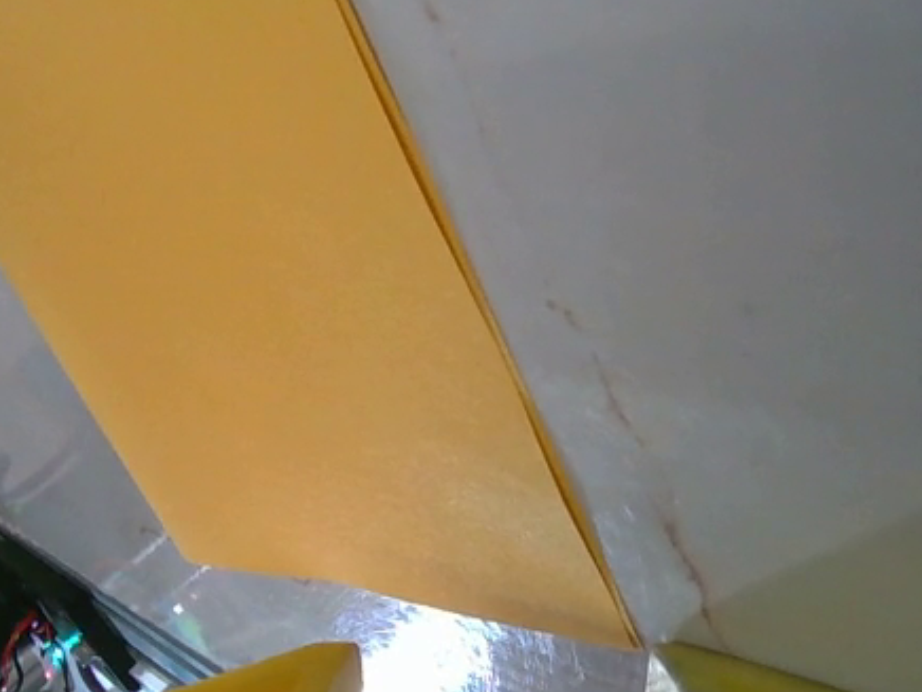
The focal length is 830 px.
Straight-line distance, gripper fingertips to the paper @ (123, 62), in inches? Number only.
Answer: 3.1
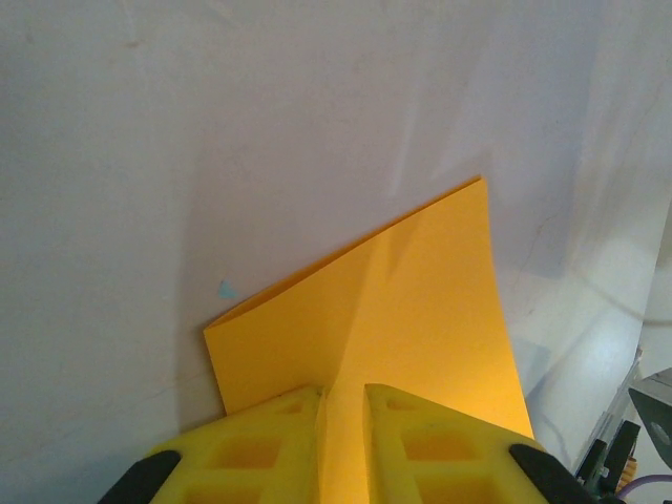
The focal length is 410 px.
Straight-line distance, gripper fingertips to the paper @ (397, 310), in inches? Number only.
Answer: 1.1
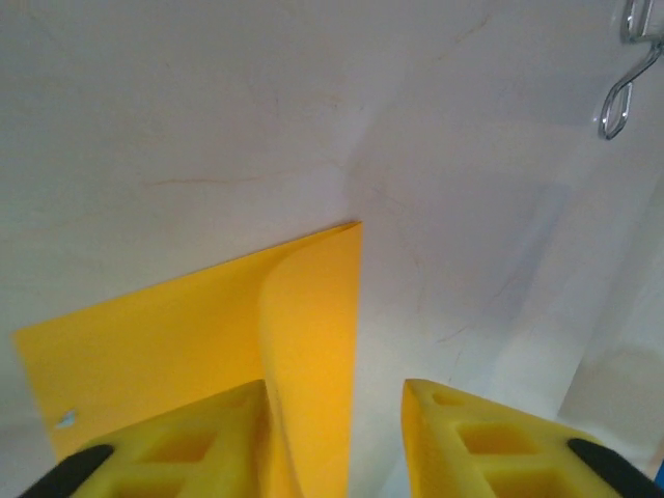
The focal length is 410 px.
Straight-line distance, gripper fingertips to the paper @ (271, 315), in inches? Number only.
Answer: 1.6
